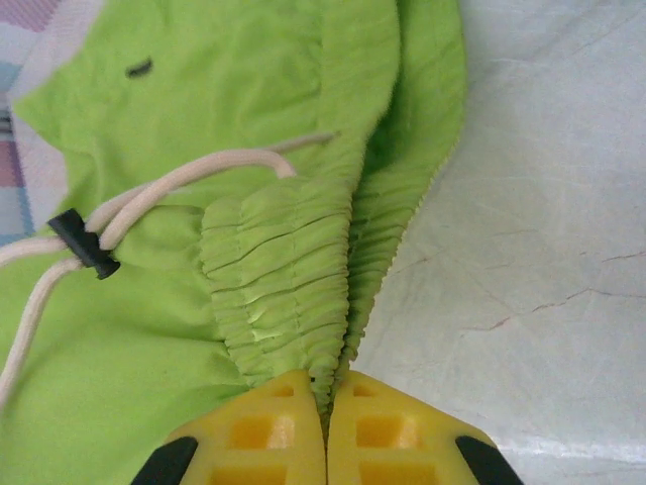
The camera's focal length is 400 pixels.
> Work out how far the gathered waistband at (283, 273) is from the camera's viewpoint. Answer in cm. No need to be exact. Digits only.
11
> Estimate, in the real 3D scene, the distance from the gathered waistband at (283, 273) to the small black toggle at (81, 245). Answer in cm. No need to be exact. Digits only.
7
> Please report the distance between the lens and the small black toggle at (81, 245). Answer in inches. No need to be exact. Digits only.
5
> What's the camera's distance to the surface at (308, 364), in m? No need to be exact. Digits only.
0.09
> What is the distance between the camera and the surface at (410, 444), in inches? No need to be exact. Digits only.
3
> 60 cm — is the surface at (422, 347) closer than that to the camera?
yep
